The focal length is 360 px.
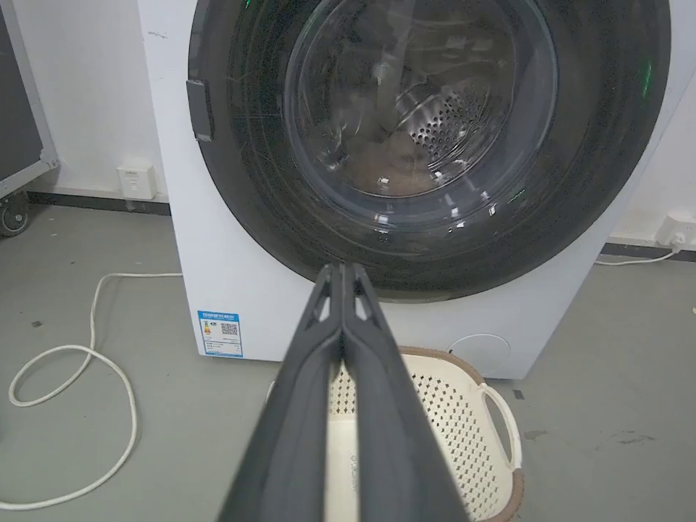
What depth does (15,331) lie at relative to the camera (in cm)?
70.8

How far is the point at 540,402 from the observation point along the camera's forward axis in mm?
679

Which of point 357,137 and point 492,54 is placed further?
point 357,137

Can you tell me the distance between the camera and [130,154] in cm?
102.7

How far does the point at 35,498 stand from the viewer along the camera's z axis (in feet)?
1.555

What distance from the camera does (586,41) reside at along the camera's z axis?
33.5cm

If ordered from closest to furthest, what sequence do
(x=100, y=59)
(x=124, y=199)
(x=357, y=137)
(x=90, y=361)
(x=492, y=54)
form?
(x=492, y=54) → (x=357, y=137) → (x=90, y=361) → (x=100, y=59) → (x=124, y=199)

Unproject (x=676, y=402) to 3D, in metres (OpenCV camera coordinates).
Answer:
(0.672, 0.289, 0.699)

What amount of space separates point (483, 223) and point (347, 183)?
191 millimetres

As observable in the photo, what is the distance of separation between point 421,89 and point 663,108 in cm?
28.3

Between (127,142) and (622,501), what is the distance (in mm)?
1374

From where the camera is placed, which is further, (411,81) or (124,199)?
(124,199)

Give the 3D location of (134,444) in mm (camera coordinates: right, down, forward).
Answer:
(-333, 288, 548)

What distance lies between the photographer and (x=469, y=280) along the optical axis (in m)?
0.480

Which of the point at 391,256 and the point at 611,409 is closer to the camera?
the point at 391,256

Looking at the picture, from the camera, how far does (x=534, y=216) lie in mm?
430

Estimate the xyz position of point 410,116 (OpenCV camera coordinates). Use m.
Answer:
(0.081, -0.187, 0.452)

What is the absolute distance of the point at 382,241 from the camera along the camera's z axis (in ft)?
1.575

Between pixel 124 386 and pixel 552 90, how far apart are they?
789mm

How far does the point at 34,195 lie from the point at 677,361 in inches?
73.13

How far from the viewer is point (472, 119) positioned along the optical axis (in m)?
0.446

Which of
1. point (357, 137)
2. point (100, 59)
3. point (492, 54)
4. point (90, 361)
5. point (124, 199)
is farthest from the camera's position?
point (124, 199)

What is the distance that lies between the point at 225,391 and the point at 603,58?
712 mm
